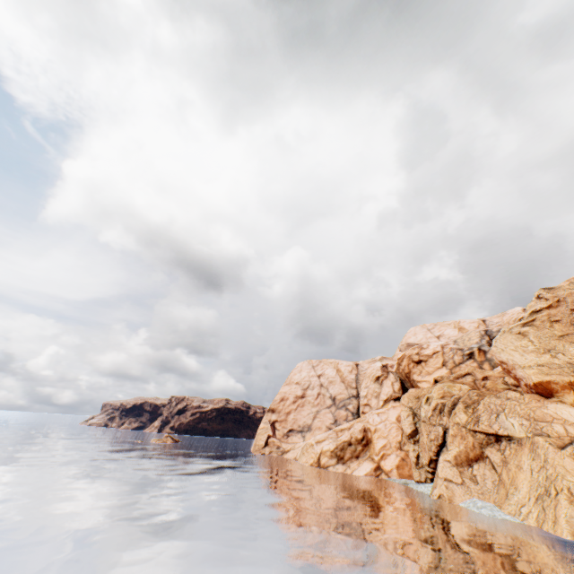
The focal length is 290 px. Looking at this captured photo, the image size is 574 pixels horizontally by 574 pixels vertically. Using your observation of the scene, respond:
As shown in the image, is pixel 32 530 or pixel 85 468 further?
pixel 85 468

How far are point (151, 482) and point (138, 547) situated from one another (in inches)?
765

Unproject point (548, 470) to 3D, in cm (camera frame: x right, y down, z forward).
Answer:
(2733, 1917, 3000)

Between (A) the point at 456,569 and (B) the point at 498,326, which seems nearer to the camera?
(A) the point at 456,569

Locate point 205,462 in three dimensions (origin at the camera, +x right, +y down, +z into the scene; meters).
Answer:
(-14.48, 31.27, 51.19)

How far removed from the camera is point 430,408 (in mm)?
43781

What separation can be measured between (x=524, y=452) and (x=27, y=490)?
5239 cm

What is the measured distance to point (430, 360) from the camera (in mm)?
63406

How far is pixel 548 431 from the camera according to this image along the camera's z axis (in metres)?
34.4

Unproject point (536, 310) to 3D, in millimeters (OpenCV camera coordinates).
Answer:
(37777, 3595, 43406)

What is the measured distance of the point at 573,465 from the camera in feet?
96.9

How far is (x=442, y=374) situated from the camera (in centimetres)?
5922

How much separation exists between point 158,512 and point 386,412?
163ft

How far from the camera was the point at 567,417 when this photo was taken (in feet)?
118

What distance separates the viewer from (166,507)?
24.8 metres

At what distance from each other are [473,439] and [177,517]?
36578 mm

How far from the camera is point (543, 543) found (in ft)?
73.4

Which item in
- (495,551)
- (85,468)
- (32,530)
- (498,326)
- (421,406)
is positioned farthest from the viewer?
(498,326)

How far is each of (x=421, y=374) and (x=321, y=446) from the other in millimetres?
26242

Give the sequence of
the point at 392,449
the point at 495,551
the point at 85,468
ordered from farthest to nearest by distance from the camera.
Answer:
the point at 392,449
the point at 85,468
the point at 495,551

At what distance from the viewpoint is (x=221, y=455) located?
62875mm

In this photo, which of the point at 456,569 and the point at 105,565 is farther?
the point at 456,569

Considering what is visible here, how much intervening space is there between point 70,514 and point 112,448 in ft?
155
